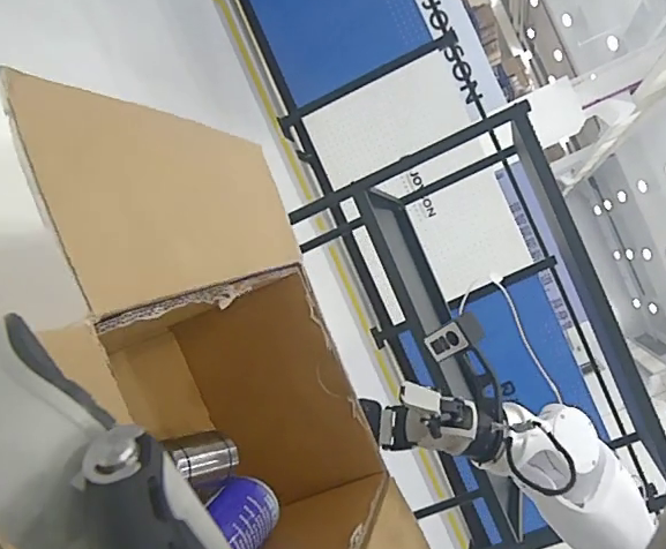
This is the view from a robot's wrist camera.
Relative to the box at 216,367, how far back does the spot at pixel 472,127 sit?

0.45 m

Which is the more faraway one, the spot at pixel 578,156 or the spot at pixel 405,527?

the spot at pixel 578,156

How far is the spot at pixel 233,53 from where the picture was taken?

3.32 m

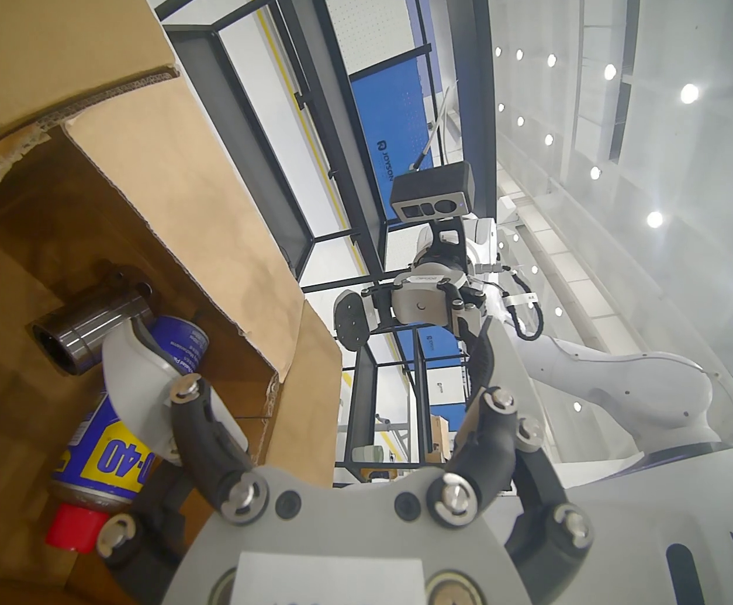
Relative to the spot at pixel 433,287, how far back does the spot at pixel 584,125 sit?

3.94 m

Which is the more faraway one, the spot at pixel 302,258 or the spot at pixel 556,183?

the spot at pixel 556,183

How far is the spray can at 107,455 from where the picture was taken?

0.18 m

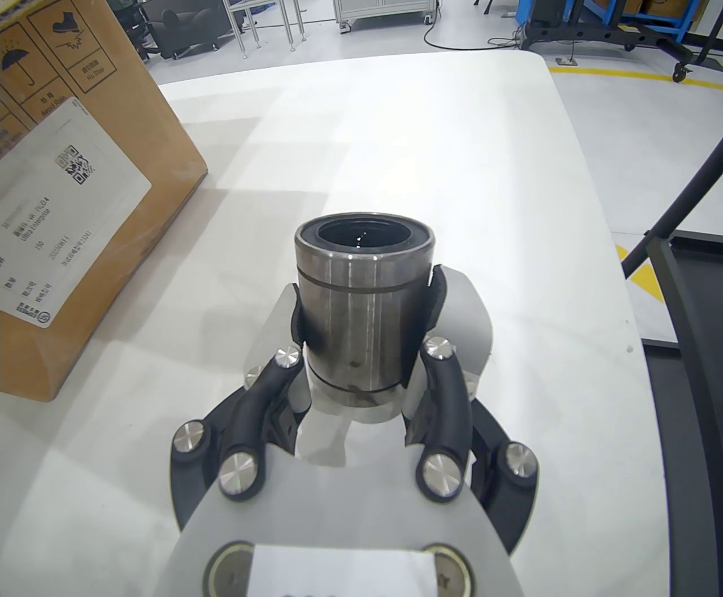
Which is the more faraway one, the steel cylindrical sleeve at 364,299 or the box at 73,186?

the box

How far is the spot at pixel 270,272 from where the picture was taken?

0.19 m

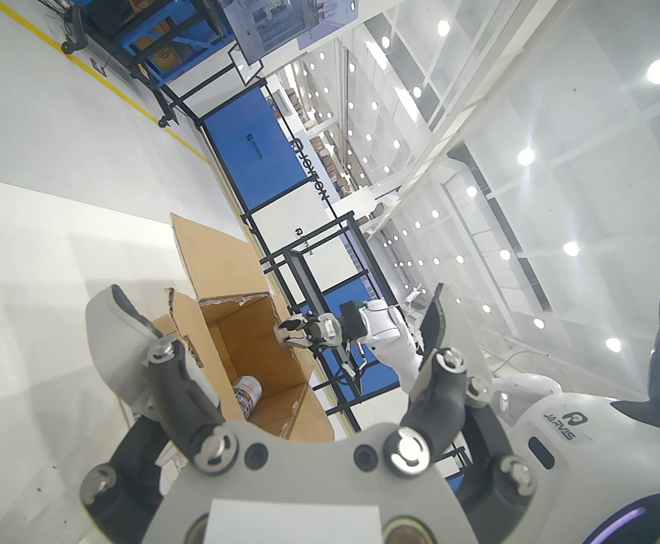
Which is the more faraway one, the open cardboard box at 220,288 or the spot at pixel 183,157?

the spot at pixel 183,157

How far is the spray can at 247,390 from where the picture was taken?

0.49 m

